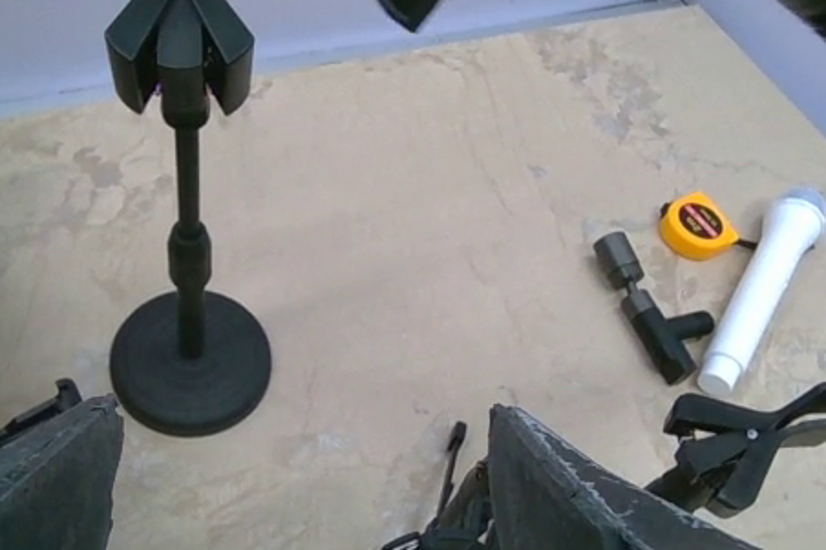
left or right for the round-base stand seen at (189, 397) left
How far forward, along the gripper's axis, is the round-base stand from the tips of the jaws? Report lengths in cm. Number only. 21.2
